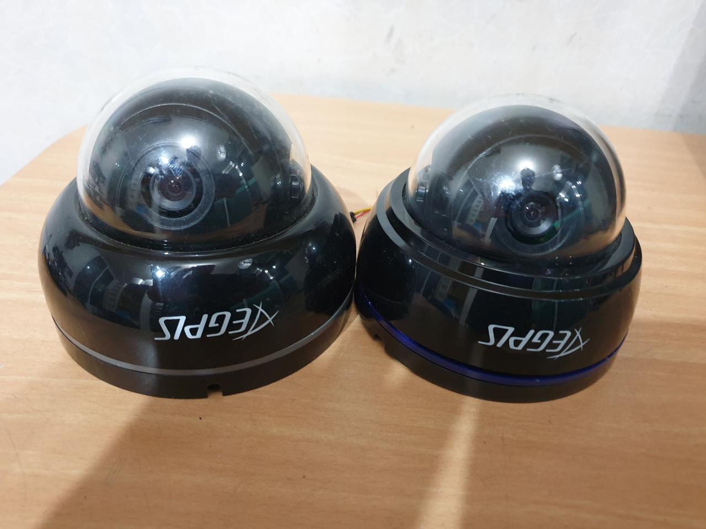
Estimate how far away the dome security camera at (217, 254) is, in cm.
19.3
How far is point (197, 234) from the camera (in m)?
0.150
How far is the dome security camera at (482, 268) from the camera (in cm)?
20.0
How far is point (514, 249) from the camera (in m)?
0.158
